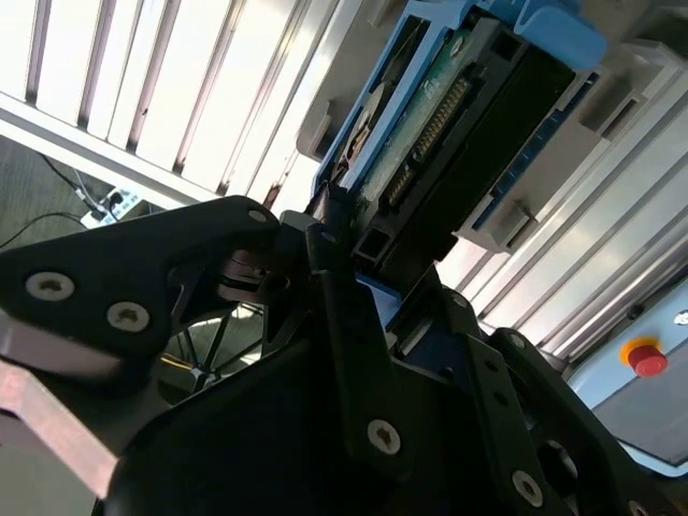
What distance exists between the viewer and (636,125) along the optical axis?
0.330 m

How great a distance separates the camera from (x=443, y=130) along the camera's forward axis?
10.8cm

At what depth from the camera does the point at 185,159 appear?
357 millimetres

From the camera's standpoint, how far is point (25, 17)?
0.302 m

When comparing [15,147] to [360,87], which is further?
[15,147]

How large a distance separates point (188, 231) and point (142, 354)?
0.116ft

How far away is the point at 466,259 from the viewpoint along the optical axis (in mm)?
399

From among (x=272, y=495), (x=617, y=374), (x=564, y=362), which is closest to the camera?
(x=272, y=495)

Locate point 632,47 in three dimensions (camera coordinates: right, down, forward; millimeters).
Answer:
(199, -142, 288)

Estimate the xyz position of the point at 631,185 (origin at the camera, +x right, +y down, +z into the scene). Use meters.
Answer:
(0.244, -0.060, 0.355)

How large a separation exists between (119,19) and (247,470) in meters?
0.347

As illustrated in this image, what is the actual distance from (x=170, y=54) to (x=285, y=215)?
25.8cm

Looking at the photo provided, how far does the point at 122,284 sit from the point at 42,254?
0.044 feet

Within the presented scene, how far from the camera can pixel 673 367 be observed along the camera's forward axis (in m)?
0.417

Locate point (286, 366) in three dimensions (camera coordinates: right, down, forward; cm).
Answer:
(-1.0, 2.0, 7.8)

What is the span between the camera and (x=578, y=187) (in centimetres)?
35.8

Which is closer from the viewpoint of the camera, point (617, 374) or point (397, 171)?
point (397, 171)

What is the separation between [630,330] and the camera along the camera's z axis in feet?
1.313

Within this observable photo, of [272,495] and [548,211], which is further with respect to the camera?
[548,211]

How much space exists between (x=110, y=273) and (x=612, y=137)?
0.341 m

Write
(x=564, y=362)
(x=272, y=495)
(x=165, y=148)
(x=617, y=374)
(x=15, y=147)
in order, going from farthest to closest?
(x=15, y=147), (x=564, y=362), (x=617, y=374), (x=165, y=148), (x=272, y=495)

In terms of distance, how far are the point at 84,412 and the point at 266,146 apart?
309mm

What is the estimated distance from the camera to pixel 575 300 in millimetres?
420
